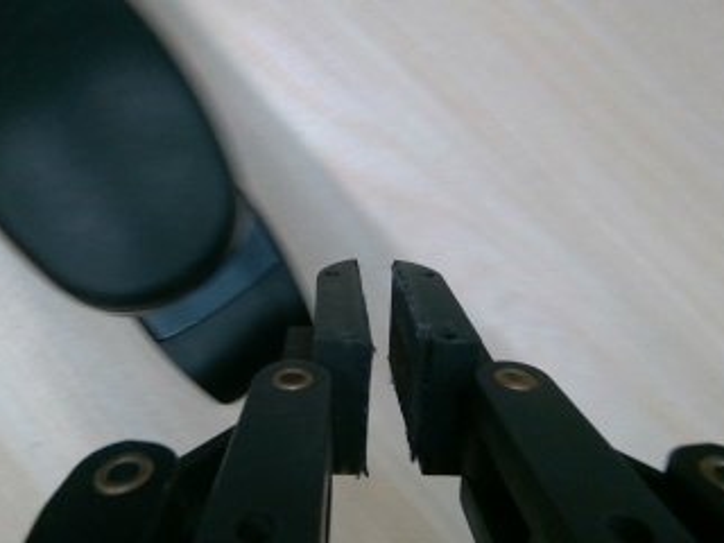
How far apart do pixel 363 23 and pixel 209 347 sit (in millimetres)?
133

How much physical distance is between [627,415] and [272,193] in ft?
0.456

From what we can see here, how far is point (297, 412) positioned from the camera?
0.211 ft

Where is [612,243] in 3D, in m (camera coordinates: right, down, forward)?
(0.088, -0.010, 0.179)

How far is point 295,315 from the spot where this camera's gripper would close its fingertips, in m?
0.041

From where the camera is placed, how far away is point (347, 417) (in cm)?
8.0

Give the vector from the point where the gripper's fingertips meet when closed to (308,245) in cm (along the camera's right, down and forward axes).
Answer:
(-2.0, -1.5, 5.3)

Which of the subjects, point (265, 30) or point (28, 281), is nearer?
point (28, 281)

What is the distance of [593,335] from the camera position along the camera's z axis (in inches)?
6.71

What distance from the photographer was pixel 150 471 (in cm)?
5.6

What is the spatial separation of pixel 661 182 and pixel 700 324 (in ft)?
0.174

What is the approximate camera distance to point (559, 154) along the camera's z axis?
18.5cm

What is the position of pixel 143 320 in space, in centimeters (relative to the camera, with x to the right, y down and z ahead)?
(-6.4, 1.4, 13.9)

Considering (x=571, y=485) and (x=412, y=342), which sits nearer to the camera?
(x=571, y=485)

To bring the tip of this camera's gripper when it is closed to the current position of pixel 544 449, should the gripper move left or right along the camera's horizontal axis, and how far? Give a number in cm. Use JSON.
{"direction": "right", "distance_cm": 1.9}

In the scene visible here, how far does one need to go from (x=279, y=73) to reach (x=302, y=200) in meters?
0.050

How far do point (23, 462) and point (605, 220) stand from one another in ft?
0.677

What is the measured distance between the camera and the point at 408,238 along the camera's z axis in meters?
0.170

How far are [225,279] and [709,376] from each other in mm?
164

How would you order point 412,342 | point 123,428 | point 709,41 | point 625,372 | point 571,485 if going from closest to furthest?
1. point 571,485
2. point 412,342
3. point 123,428
4. point 625,372
5. point 709,41

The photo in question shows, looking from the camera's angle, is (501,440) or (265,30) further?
(265,30)

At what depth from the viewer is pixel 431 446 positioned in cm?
8.1

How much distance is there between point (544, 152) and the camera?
0.604ft

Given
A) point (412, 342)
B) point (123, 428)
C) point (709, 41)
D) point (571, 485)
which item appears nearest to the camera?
point (571, 485)

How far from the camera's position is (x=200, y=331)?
14.0cm

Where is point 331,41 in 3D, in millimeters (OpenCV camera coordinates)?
(-12, -86, 184)

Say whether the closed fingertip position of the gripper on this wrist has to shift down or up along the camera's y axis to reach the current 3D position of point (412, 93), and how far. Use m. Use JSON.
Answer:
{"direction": "up", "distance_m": 0.072}
